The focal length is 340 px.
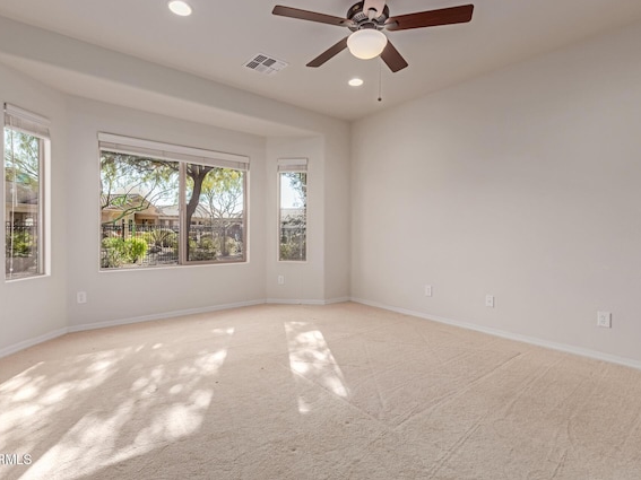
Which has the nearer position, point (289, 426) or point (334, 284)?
point (289, 426)

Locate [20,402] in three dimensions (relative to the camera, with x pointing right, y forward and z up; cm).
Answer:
(-188, 211, -102)

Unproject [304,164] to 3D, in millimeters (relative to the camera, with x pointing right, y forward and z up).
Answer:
(-240, 5117, 1129)

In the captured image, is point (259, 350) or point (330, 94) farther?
point (330, 94)

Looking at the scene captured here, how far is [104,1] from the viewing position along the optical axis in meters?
2.56

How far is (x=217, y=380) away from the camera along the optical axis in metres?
2.49

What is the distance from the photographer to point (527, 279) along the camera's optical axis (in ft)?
11.4

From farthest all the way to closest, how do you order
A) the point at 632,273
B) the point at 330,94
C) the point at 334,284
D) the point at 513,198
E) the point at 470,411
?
the point at 334,284
the point at 330,94
the point at 513,198
the point at 632,273
the point at 470,411

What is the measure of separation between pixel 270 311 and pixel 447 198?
268 centimetres

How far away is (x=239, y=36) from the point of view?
9.91 feet

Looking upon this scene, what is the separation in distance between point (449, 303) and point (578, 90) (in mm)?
2444

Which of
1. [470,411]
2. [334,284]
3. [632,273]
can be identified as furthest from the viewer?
[334,284]

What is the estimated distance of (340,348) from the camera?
3208 millimetres

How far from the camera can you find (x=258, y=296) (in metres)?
5.12

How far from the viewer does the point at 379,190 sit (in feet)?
16.3

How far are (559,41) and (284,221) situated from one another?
3.71 meters

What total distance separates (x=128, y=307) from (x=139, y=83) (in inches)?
97.7

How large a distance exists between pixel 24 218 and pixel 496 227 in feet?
15.5

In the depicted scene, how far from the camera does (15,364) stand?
2.73 meters

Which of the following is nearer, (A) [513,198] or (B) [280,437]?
(B) [280,437]

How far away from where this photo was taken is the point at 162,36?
9.88ft

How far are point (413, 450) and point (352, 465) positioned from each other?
339mm

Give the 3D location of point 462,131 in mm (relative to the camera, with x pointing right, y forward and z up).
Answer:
(1633, 3984, 1247)
